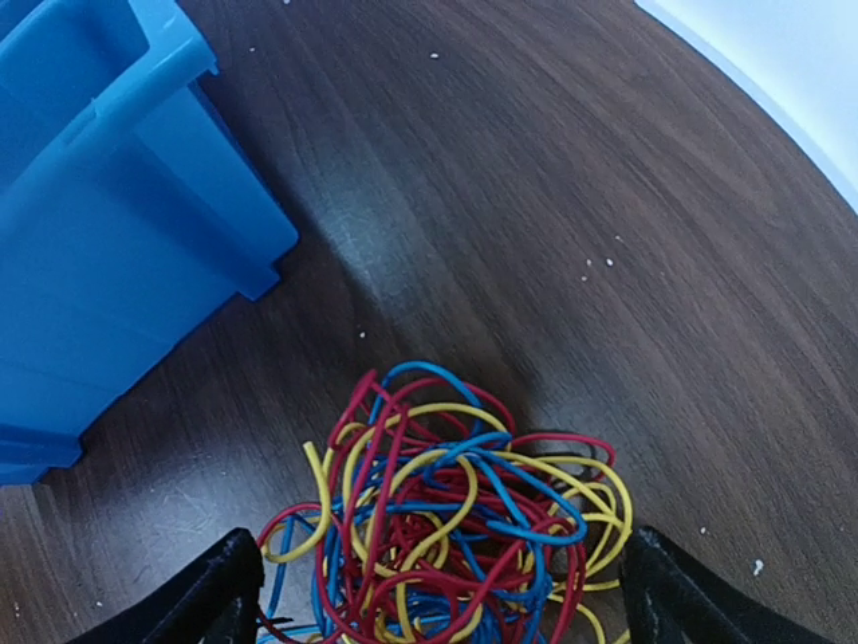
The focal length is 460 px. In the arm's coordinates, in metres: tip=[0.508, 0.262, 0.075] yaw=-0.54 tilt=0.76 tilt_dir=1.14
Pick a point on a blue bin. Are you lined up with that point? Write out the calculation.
Blue bin: at (138, 220)
Going straight down, the gripper lands at: (459, 532)
Error right in the image ≈ -0.089 m
Error up in the image ≈ 0.089 m
Image right, in the arm's axes = (cos(yaw), sin(yaw)) = (cos(-0.54), sin(-0.54)) = (0.858, -0.514)
Image up, in the arm's axes = (-sin(yaw), cos(yaw)) = (0.514, 0.858)
Move = error right × image right + error up × image up = -0.089 × (0.858, -0.514) + 0.089 × (0.514, 0.858) = (-0.031, 0.122) m
New position = tip + move = (0.508, 0.262) + (-0.031, 0.122) = (0.477, 0.384) m
Distance to move = √((-0.031)² + 0.122²) = 0.126 m
Lined up (within 0.02 m)? 0.126 ≥ 0.02, so no
